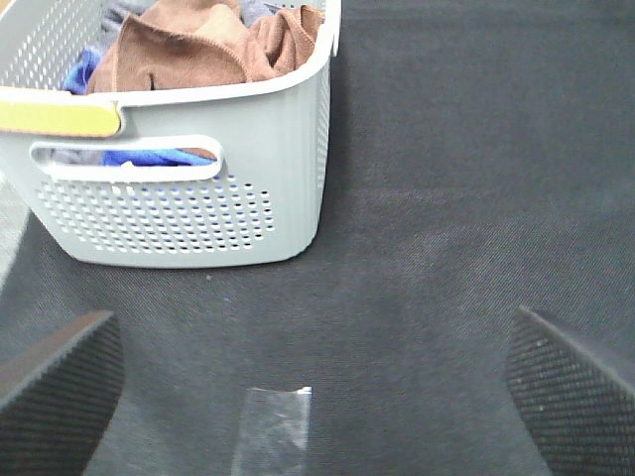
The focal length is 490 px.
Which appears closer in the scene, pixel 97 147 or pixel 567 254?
pixel 97 147

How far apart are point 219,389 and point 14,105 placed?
22.9 centimetres

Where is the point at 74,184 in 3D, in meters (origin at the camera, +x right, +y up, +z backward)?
(-0.165, 0.022, -0.338)

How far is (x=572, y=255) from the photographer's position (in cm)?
42.0

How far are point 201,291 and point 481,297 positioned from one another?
231 millimetres

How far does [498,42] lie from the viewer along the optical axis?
2.074ft

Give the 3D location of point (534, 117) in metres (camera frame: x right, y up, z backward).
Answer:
(0.238, 0.108, -0.537)

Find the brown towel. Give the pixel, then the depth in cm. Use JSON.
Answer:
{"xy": [203, 45], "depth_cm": 44.1}

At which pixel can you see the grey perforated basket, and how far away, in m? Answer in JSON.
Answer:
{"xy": [249, 178], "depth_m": 0.332}

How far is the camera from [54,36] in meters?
0.454

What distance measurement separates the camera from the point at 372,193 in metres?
0.476

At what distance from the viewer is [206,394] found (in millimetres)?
359

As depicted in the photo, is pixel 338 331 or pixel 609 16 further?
pixel 609 16

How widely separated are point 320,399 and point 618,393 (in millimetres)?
292

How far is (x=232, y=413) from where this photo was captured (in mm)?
349

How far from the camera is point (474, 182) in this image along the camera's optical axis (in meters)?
0.479

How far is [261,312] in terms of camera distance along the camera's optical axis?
39.9cm

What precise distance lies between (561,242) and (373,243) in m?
0.162

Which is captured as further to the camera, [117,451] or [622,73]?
[622,73]
